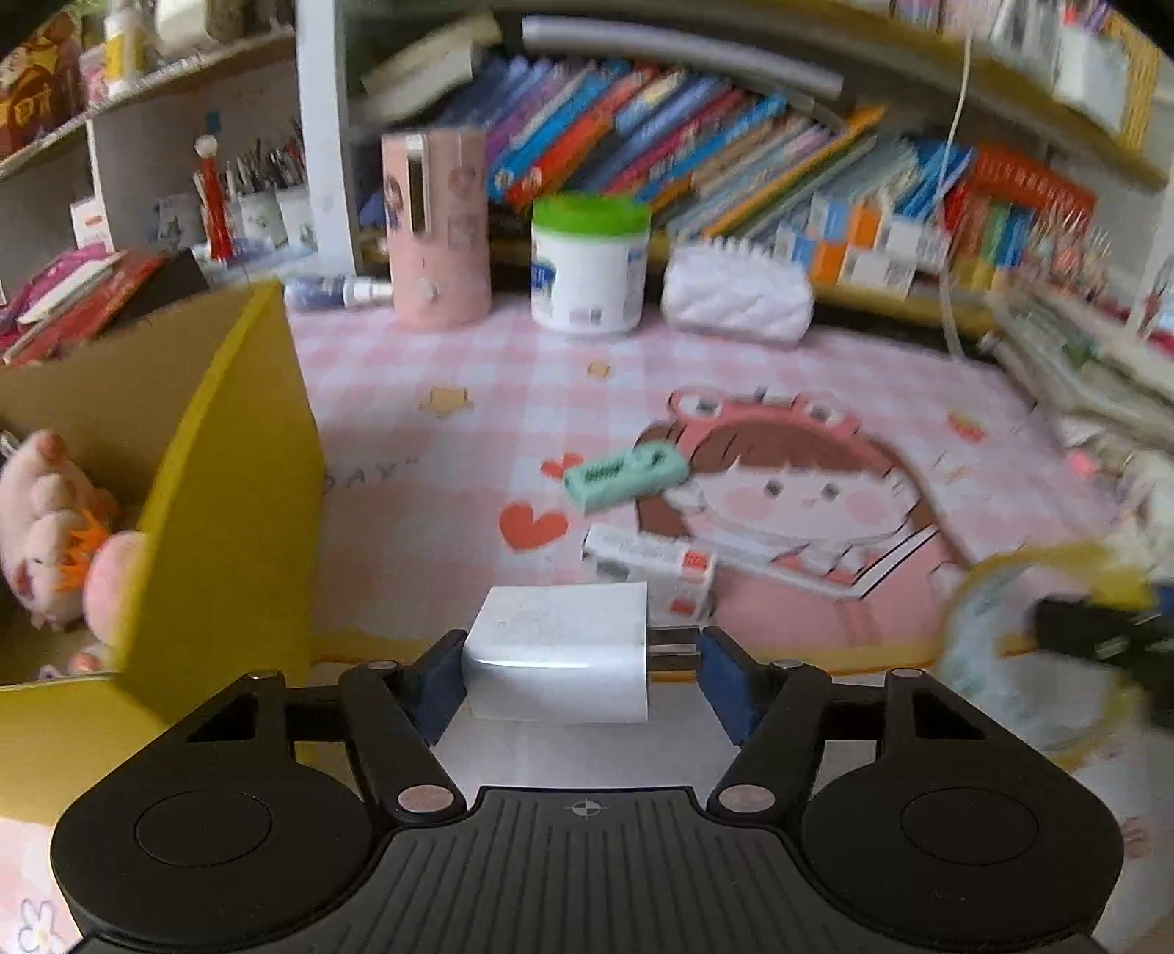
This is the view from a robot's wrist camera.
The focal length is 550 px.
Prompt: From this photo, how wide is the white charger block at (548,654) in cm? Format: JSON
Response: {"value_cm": 4}

